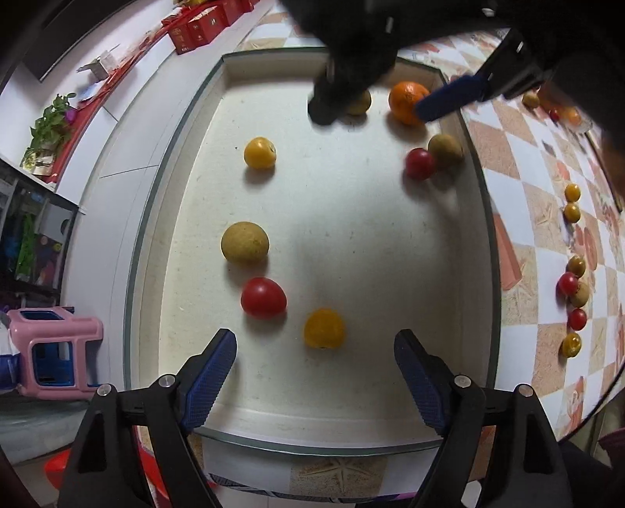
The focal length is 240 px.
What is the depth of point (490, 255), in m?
0.115
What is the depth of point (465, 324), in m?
0.133
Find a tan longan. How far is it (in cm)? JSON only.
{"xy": [244, 242], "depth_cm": 12.1}
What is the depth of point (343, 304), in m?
0.138
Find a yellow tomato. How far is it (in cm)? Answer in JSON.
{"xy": [324, 328], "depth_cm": 11.9}
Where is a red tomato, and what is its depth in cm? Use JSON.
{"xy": [262, 296], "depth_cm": 12.0}
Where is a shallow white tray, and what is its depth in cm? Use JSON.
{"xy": [154, 203], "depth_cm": 12.6}
